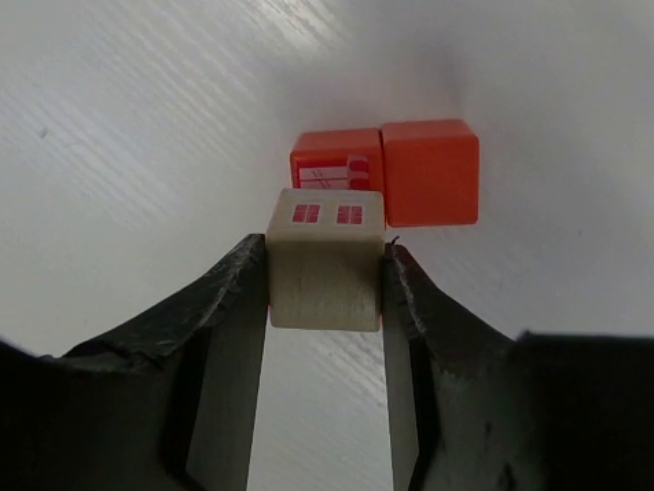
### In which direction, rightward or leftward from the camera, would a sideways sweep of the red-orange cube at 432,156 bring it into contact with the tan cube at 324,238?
leftward

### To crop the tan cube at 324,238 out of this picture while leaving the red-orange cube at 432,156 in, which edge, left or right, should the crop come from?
left

